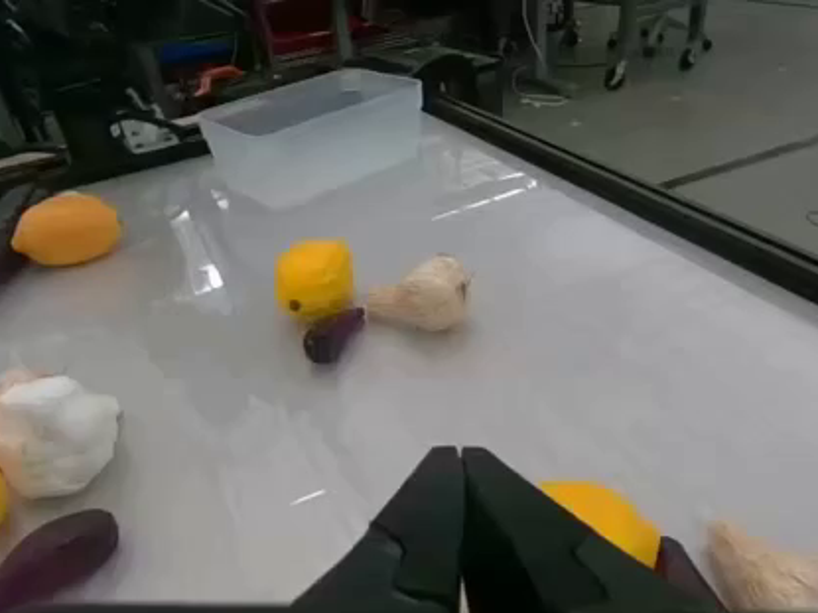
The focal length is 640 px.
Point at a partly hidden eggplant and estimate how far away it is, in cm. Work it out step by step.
Pixel: (66, 548)
Opposite edges: (26, 537), (54, 594)
Span in pixels = sqrt((54 - 26)**2 + (594 - 537)**2) = 64 px
Physical span ~ 2.6 cm
Distance from the camera = focal length * physical span / span in pixels = 640 * 2.6 / 64 = 26.0 cm
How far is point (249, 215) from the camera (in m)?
0.555
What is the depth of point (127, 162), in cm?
67.2
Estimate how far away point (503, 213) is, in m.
0.508
